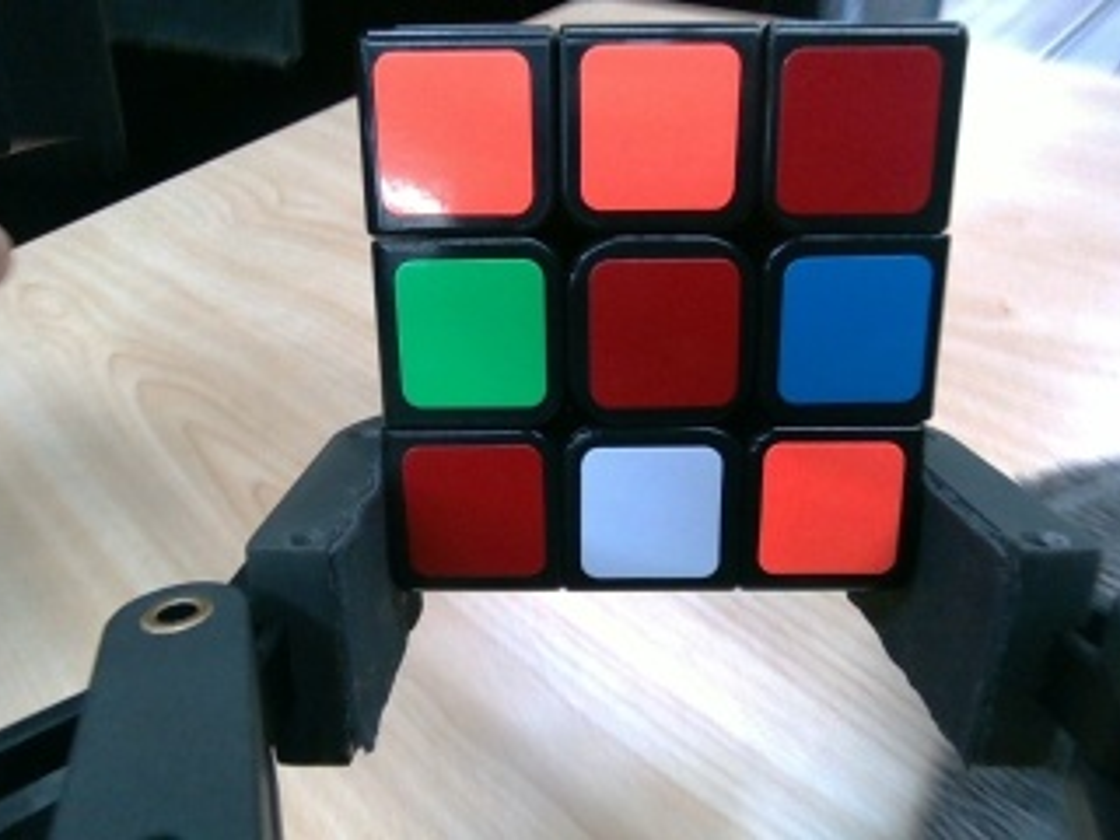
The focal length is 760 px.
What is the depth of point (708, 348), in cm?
7.7
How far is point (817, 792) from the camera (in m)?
0.165
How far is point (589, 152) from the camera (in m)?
0.073
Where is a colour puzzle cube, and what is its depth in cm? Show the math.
Position in the image: (659, 190)
Edges: (379, 304), (939, 304)
Apparent size = 939 - 379 = 560 px
Actual size ≈ 5.6 cm
Distance = focal length × actual size / apparent size = 760 × 5.6 / 560 = 7.6 cm
